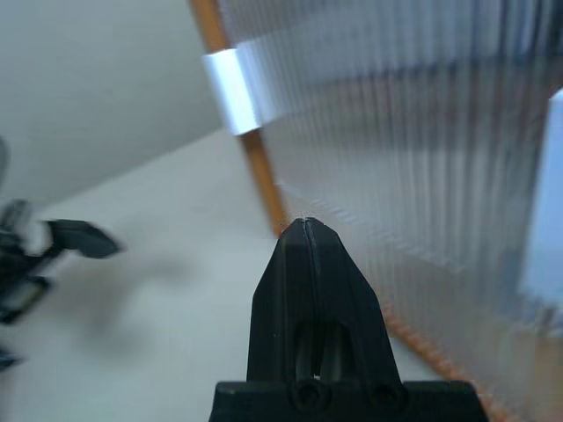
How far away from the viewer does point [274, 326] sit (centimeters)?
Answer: 6.7
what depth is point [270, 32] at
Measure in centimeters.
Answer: 18.3
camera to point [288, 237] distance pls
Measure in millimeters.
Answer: 88
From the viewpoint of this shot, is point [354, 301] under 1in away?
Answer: no
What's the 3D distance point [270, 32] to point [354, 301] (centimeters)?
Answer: 16.0
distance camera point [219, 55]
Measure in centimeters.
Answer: 22.0
